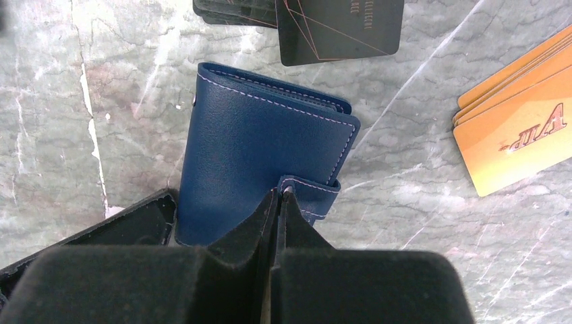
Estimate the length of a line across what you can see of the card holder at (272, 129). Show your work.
Actual size ≈ 7.7 cm
Edge pixels: (186, 151), (337, 174)
Apparent size = √((337 − 186)² + (174 − 151)²) = 153 px
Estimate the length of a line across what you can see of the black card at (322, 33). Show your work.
Actual size ≈ 5.4 cm
Edge pixels: (278, 33), (400, 33)
Apparent size = 400 − 278 = 122 px
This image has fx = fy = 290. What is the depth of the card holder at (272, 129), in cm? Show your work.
Depth = focal length × actual size ÷ apparent size = 290 × 7.7 ÷ 153 = 14.6 cm
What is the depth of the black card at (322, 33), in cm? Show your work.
Depth = focal length × actual size ÷ apparent size = 290 × 5.4 ÷ 122 = 12.8 cm
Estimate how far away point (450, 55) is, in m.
0.135
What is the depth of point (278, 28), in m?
0.121
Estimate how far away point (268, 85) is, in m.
0.134
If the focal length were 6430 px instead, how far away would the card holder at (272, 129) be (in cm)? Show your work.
Depth = focal length × actual size ÷ apparent size = 6430 × 7.7 ÷ 153 = 323.6 cm
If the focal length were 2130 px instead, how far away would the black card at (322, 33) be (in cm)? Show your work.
Depth = focal length × actual size ÷ apparent size = 2130 × 5.4 ÷ 122 = 94.3 cm
